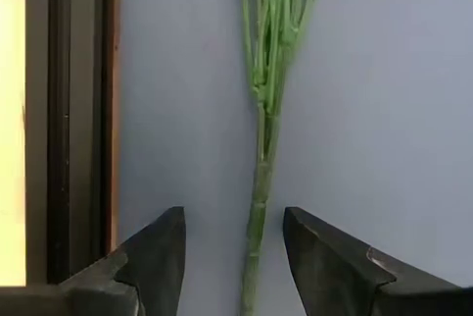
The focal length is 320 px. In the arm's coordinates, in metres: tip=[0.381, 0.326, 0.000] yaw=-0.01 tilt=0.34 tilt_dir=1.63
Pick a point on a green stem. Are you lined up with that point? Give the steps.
Green stem: pixel (259, 209)
Where the gripper would land: (234, 223)
Gap right in the picture ~ 0.008 m
Gap up in the picture ~ 0.005 m
Picture right, in the arm's axes = (cos(yaw), sin(yaw)) = (cos(-0.01), sin(-0.01)) = (1.000, -0.010)
Picture up, in the arm's axes = (-sin(yaw), cos(yaw)) = (0.010, 1.000)
Move = gap right * picture right + gap up * picture up = 0.008 * (1.000, -0.010) + 0.005 * (0.010, 1.000) = (0.008, 0.005) m
New position = tip + move = (0.381, 0.326) + (0.008, 0.005) = (0.389, 0.331) m
Length of the move = sqrt(0.008**2 + 0.005**2) = 0.009 m
Lined up (within 0.02 m)? 0.009 < 0.02, so yes
